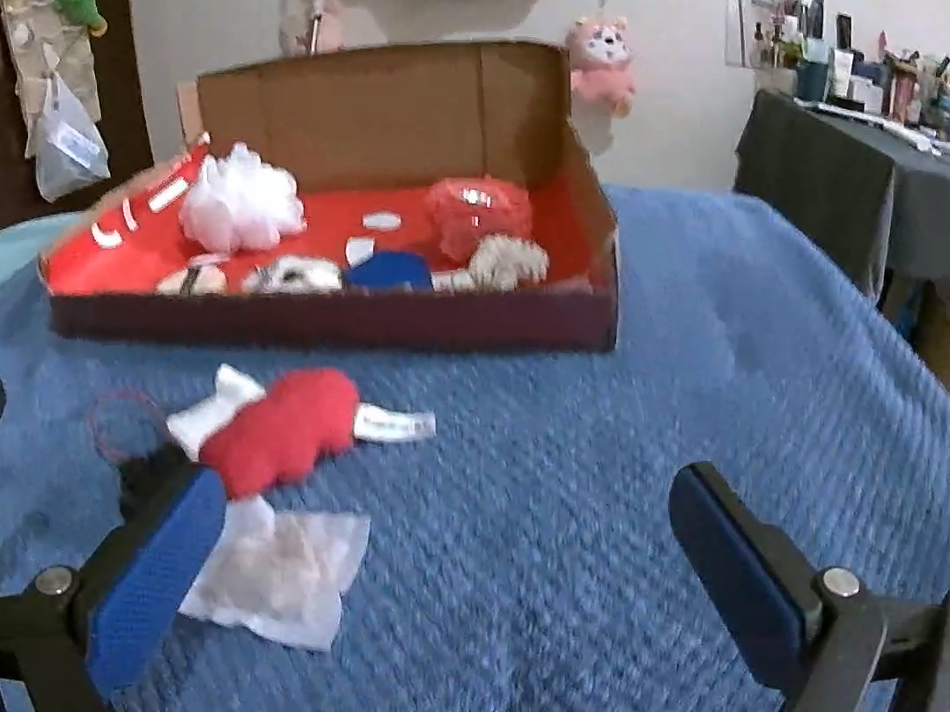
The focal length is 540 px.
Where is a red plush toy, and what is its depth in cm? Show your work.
Pixel: (275, 442)
Opposite edges: (259, 399), (312, 469)
Span in pixels = sqrt((312 - 259)^2 + (469 - 399)^2) = 88 px
Actual span: about 3.5 cm
Distance = focal length * actual span / span in pixels = 540 * 3.5 / 88 = 21.5 cm
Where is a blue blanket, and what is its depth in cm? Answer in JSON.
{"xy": [533, 672], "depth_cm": 13.3}
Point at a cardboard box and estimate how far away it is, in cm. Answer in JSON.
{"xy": [367, 128], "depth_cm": 47.3}
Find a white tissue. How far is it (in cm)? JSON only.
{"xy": [240, 204], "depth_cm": 36.1}
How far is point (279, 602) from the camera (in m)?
0.149
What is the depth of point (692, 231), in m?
0.403
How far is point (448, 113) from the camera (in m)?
0.459
